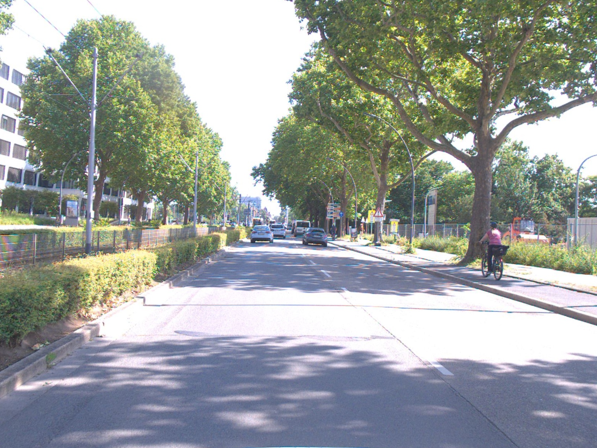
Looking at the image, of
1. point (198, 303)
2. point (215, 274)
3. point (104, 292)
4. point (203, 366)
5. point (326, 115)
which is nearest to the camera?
point (203, 366)

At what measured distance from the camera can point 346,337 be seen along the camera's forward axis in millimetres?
8753

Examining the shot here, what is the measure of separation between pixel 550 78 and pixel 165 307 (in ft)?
65.3

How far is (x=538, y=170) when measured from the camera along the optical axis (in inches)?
3051

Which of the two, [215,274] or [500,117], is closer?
[215,274]

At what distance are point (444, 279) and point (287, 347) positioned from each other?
1427 centimetres

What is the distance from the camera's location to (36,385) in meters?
5.88

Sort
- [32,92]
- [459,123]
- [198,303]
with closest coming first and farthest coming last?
[198,303], [459,123], [32,92]

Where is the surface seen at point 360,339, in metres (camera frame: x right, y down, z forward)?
(0.87, 1.53, 8.54)

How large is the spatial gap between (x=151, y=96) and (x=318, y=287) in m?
61.6

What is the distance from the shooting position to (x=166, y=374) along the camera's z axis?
642 centimetres

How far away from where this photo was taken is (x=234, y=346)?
7.94 metres

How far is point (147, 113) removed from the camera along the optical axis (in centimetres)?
7006

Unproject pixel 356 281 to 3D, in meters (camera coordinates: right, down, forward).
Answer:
(1.70, 1.62, 18.03)

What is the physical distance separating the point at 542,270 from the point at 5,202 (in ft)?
203

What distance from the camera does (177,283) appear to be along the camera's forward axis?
15.2 metres

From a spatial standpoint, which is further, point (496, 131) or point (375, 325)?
point (496, 131)

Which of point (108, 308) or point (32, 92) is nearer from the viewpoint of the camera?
point (108, 308)

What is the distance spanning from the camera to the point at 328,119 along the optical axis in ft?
151

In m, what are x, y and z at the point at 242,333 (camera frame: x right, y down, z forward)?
(-0.81, 1.51, 8.84)

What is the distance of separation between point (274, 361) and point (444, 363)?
1997mm

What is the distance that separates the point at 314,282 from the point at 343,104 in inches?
1040

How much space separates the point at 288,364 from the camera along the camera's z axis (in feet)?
22.7
